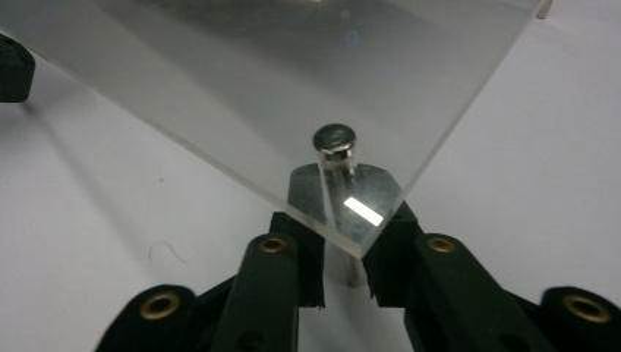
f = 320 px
**Would pixel (144,96) be more than 100 mm from the camera in this shot?**
yes

**Depth to pixel (476,251), please.**
Around 116 mm.

**Which is the more distant of pixel (510,198) and pixel (378,69)?**
Pixel (378,69) is the farther one.

